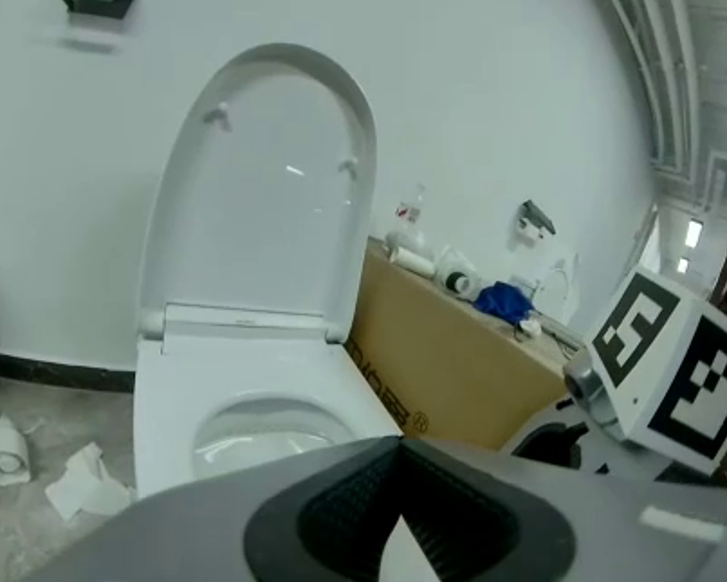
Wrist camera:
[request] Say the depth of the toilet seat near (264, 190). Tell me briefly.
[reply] 468 millimetres from the camera.
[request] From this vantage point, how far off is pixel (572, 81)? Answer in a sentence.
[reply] It's about 974 millimetres away.
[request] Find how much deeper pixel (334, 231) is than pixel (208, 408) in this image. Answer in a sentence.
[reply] It's 225 millimetres deeper.
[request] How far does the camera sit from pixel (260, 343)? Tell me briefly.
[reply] Roughly 480 millimetres.
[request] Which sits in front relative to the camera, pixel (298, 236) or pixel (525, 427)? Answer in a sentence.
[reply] Pixel (525, 427) is closer to the camera.
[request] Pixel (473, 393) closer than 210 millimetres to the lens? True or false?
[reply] False.
